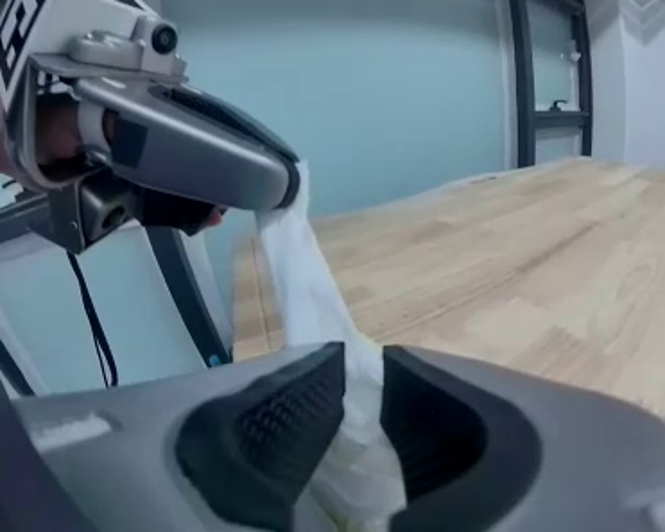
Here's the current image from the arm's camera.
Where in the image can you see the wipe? (x=307, y=282)
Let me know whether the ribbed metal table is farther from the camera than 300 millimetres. Not in frame.
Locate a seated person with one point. Not in view.
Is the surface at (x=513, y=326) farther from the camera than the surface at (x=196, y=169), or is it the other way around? The surface at (x=513, y=326).
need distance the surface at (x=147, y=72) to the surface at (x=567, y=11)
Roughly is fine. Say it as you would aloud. Two thousand four hundred sixty-two millimetres.
